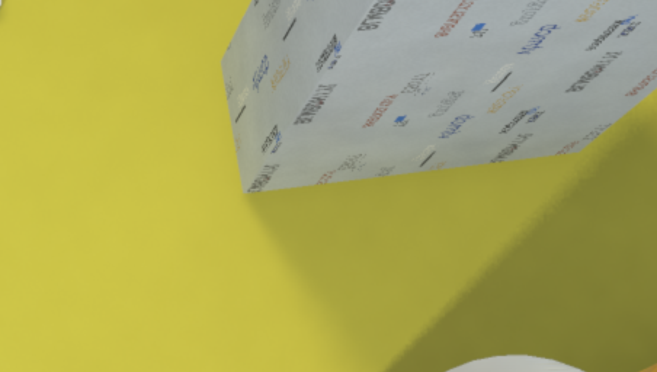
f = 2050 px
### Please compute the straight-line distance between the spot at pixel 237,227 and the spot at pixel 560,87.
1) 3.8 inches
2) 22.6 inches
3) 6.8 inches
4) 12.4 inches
1)

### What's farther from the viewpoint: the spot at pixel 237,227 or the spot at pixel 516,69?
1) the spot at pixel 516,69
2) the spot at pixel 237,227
2)

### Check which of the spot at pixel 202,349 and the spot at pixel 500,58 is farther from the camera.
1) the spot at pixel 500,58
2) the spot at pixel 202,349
2)

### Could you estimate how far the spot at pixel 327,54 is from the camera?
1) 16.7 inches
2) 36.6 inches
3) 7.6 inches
1)

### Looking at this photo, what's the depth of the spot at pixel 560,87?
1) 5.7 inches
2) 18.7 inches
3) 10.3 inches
2)

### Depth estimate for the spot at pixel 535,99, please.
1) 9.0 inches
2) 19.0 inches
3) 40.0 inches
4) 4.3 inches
2)

